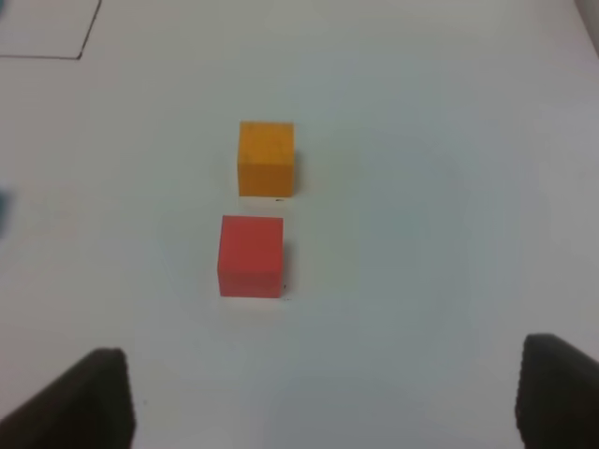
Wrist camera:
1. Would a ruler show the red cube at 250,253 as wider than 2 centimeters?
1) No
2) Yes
2)
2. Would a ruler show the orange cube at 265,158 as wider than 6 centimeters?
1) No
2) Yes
1)
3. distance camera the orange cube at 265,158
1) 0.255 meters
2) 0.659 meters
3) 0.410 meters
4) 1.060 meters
3)
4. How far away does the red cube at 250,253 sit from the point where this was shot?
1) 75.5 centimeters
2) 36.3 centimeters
2)
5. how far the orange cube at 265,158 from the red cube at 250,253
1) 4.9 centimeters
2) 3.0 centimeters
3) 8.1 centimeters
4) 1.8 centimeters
3)
